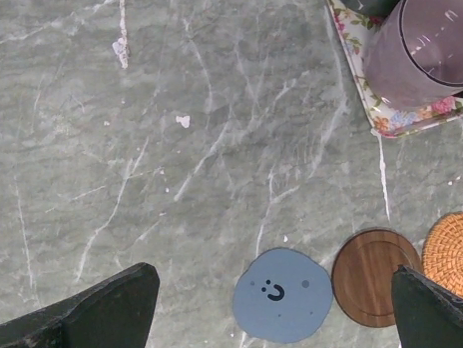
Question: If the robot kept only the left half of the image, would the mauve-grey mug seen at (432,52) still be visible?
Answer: No

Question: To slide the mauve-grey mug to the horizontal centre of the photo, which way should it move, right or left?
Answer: Left

